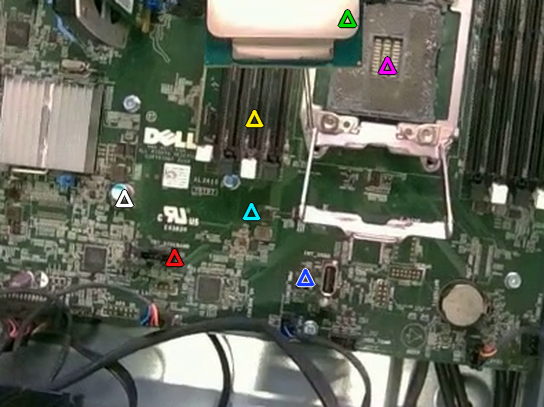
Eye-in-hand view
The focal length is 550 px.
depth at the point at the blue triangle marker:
0.267 m.
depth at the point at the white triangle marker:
0.274 m.
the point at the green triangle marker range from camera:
0.150 m.
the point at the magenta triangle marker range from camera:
0.260 m.
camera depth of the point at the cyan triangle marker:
0.270 m.
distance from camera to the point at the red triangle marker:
0.273 m.
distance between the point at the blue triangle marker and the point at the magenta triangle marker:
0.110 m.
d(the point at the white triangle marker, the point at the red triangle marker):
0.038 m.
